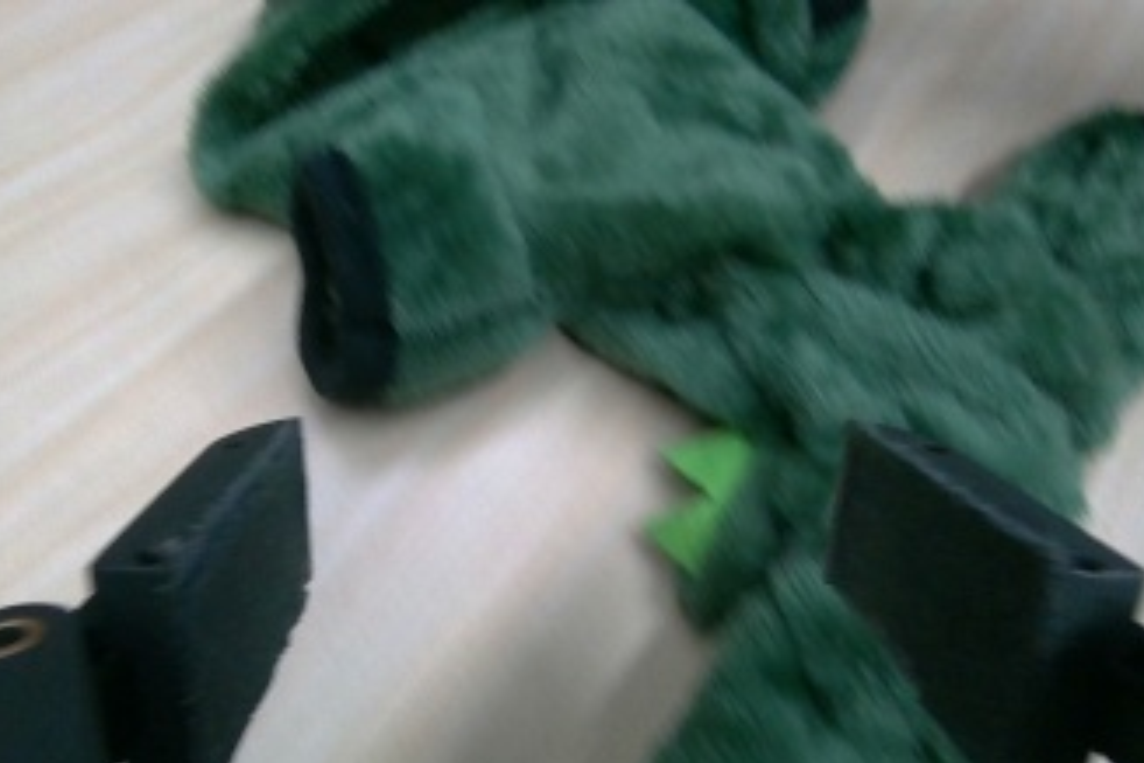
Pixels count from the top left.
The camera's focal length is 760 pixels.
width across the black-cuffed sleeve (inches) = 1.8
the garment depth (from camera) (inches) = 6.3
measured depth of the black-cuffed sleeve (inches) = 5.7
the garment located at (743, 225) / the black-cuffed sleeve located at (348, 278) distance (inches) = 3.3
